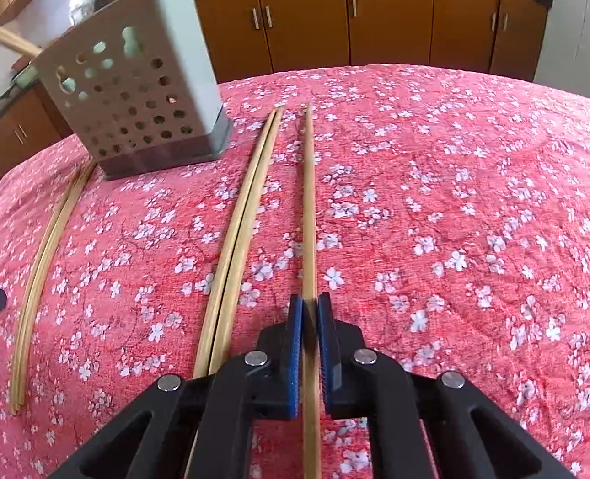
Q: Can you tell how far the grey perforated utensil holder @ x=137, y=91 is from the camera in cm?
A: The camera is 15.5 centimeters from the grey perforated utensil holder @ x=137, y=91.
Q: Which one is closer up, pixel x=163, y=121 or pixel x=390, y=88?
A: Pixel x=163, y=121 is closest.
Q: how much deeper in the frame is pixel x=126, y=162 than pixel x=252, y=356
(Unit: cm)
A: 13.6 centimeters behind.
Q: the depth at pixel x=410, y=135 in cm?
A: About 19.6 centimeters from the camera.
